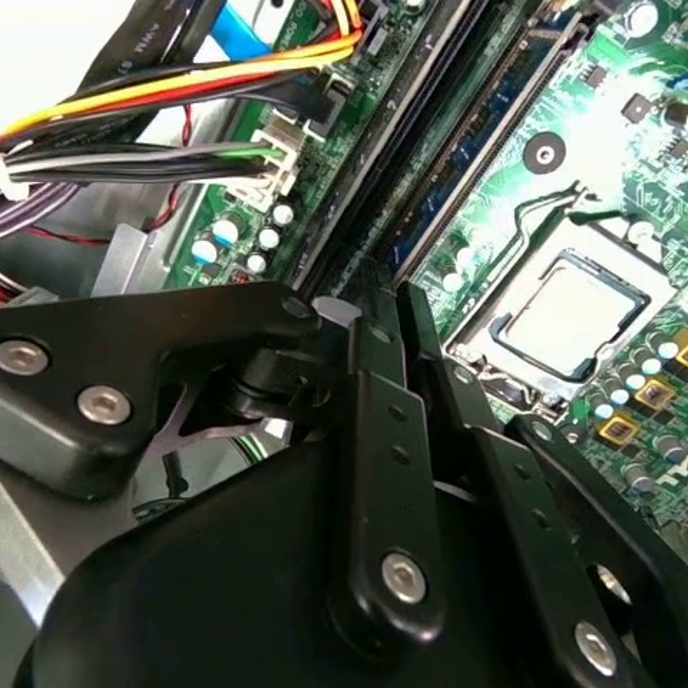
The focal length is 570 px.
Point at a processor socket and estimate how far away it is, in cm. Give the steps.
Location: (582, 293)
Opposite edges: (499, 370), (624, 244)
Size in the image = √((624 - 499)² + (370 - 244)²) = 177 px
Physical size ≈ 5.5 cm
Depth = focal length · physical size / size in the image = 570 · 5.5 / 177 = 17.7 cm
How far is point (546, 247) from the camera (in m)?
0.172
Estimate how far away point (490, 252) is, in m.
0.177
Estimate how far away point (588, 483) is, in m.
0.111
